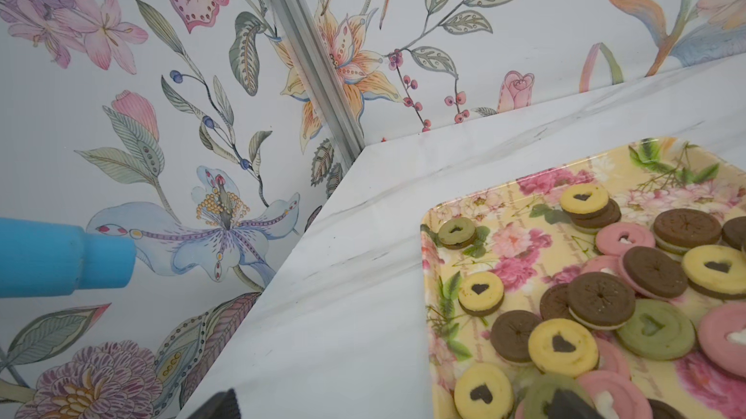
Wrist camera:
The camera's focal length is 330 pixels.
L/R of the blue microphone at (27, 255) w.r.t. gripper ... Left
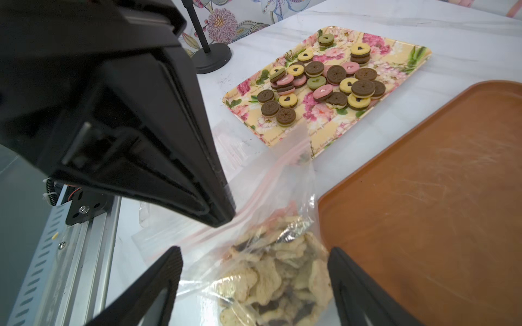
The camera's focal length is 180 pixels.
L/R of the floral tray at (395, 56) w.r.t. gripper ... Right
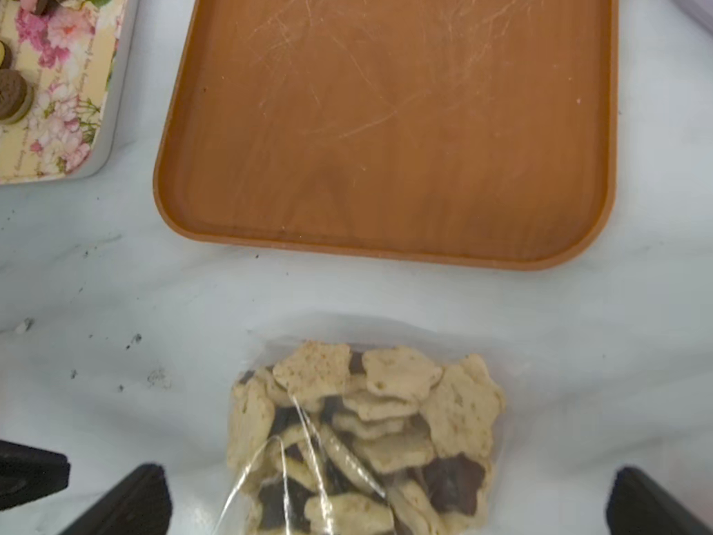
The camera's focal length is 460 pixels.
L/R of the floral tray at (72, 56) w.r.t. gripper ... Left
